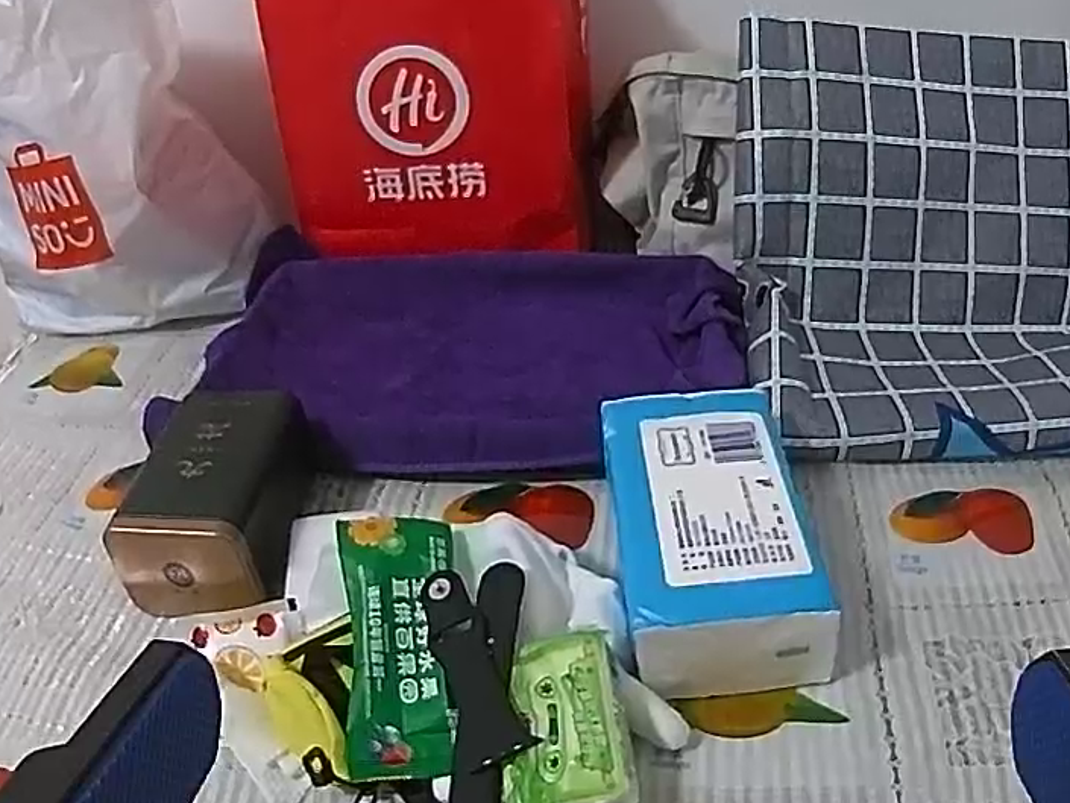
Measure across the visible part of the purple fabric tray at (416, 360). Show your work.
Actual size ≈ 35.6 cm
Edge pixels: (203, 371), (742, 355)
Size in pixels = √((742 - 203)² + (371 - 355)²) = 539 px
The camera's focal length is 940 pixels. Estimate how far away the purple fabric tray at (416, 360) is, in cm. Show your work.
Distance = focal length · actual size / size in pixels = 940 · 35.6 / 539 = 62.1 cm
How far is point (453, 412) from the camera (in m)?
0.586
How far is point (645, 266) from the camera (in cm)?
68.5
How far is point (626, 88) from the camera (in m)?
0.701
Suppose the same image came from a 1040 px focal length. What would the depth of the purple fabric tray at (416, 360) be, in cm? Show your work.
Distance = focal length · actual size / size in pixels = 1040 · 35.6 / 539 = 68.7 cm
